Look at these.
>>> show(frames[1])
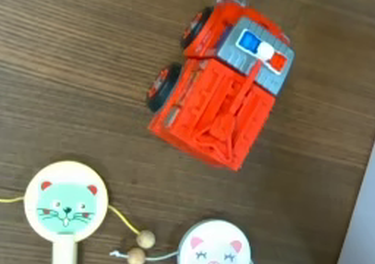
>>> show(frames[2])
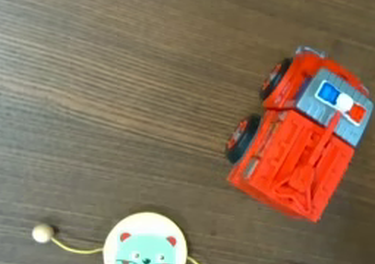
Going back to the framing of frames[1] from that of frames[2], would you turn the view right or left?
right
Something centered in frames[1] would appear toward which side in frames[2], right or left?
right
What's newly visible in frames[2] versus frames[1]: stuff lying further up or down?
up
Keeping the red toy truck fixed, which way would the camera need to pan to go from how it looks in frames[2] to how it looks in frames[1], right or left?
right
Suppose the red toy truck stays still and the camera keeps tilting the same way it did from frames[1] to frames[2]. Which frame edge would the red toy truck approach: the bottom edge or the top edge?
the bottom edge
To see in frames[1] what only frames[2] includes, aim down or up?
up
